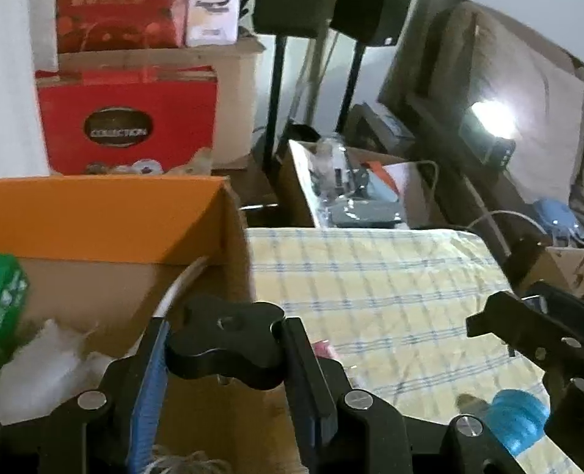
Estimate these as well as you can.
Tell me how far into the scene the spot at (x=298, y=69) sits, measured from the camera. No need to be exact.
roughly 105 cm
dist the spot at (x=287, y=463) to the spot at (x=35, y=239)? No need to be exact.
roughly 28 cm
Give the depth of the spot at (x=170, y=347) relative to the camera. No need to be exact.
roughly 10 cm
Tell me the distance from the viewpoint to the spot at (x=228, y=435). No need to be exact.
roughly 23 cm
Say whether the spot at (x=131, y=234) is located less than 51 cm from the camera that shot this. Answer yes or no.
yes
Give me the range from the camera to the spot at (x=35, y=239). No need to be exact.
roughly 28 cm
